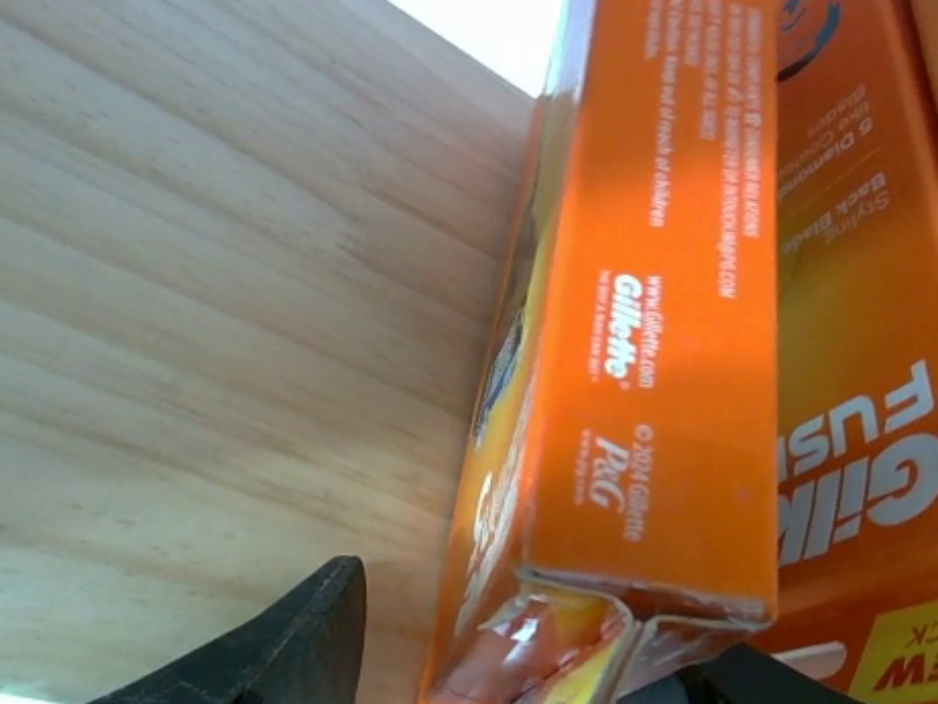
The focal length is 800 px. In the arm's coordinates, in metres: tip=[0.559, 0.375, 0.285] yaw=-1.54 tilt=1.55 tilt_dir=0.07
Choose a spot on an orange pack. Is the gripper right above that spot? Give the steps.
Orange pack: at (619, 477)
Where the gripper would land: (466, 564)
Offset right in the image ≈ 0.064 m
Offset up in the image ≈ -0.029 m (measured in the arm's xy plane; from this camera angle, the point appears above the landing spot)
Image right, in the arm's axes = (cos(yaw), sin(yaw)) = (cos(-1.54), sin(-1.54)) = (0.031, -1.000)
Image up, in the arm's axes = (-sin(yaw), cos(yaw)) = (1.000, 0.031)
Move = offset right * image right + offset up * image up = 0.064 * (0.031, -1.000) + (-0.029) * (1.000, 0.031) = (-0.027, -0.065) m
New position = tip + move = (0.559, 0.375) + (-0.027, -0.065) = (0.532, 0.310) m
Length of the move = sqrt((-0.027)^2 + (-0.065)^2) = 0.070 m
Lined up (within 0.02 m)? 0.070 >= 0.02, so no
